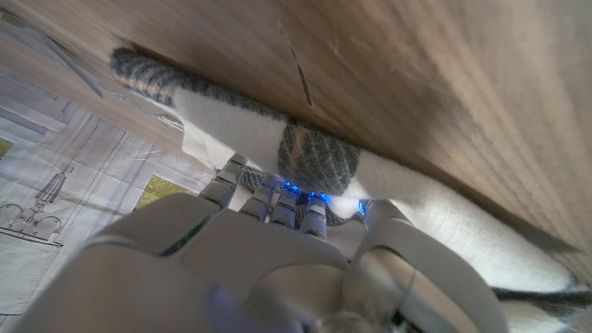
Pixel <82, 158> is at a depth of 39.6 cm.
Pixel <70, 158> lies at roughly 38.7 cm from the camera.
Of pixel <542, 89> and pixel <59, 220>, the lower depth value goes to pixel <542, 89>.
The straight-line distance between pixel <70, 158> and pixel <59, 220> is 11.2 cm.
